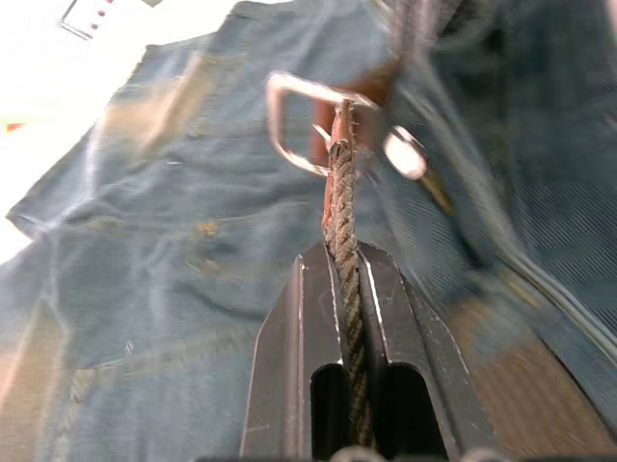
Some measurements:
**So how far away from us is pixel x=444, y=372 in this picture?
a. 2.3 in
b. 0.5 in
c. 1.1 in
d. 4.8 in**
a.

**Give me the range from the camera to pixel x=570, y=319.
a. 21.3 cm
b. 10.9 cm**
b.

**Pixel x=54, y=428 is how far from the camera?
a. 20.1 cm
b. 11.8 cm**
a.

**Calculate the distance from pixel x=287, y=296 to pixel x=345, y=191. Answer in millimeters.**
31 mm

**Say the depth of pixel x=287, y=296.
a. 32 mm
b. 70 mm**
b.

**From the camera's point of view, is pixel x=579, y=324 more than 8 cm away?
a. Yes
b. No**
a.

